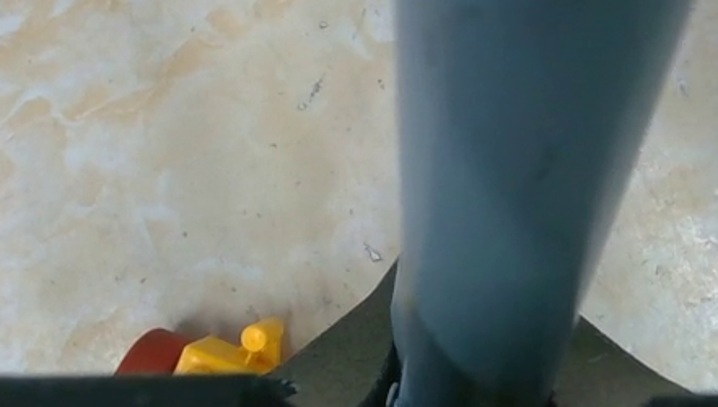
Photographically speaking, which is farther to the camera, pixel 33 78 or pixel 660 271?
pixel 33 78

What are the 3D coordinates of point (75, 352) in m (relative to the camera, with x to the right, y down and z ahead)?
(-0.082, 0.043, 0.224)

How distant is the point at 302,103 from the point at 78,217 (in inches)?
2.94

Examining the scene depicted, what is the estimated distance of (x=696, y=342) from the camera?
19.8cm

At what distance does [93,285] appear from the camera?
22.4 cm

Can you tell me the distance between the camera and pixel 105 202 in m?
0.23

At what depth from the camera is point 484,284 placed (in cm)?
7.3

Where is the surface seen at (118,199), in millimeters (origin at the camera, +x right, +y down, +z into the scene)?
(-71, -2, 224)

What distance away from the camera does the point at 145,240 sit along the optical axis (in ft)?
0.73

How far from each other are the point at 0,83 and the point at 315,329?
0.402 feet

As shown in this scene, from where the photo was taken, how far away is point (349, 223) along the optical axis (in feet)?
0.70

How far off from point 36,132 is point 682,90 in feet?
0.65

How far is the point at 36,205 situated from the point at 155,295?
4.6 centimetres

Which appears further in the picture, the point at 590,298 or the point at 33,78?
the point at 33,78

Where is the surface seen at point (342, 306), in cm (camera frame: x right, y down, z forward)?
(-0.4, 3.0, 21.3)

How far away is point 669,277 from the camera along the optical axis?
7.87 inches

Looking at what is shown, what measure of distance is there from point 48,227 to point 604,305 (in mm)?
168

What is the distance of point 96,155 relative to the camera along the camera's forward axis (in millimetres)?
226

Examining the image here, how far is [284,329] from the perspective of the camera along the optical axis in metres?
0.21

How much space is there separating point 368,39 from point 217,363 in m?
0.10
